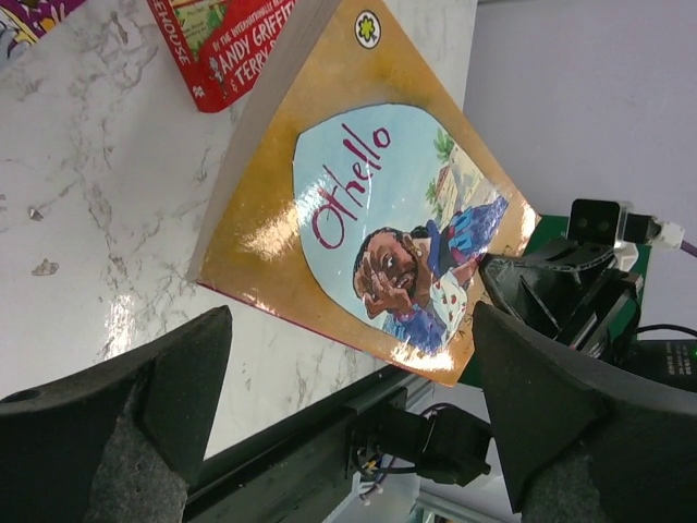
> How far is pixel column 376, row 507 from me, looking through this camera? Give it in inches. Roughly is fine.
Maybe 26 inches.
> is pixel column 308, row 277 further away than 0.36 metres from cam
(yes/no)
No
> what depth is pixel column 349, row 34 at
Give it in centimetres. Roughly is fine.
Roughly 16 centimetres.
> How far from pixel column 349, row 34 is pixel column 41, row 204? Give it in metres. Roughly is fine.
Estimated: 0.15 metres.
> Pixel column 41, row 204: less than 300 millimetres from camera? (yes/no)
Yes
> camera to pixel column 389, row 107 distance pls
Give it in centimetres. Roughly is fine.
18 centimetres or so.
